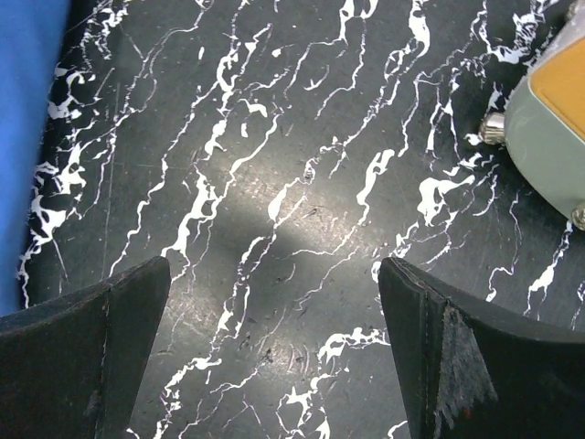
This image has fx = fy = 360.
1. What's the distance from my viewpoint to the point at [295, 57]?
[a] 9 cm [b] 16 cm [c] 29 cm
c
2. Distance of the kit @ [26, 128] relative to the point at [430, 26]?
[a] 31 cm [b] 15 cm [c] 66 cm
a
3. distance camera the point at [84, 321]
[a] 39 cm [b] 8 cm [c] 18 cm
b
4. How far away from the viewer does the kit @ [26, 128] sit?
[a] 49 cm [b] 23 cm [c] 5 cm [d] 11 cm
b
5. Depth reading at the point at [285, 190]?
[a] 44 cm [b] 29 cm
b
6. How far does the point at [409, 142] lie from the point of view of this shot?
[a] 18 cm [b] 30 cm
b
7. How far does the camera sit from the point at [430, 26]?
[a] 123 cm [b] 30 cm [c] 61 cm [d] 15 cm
b
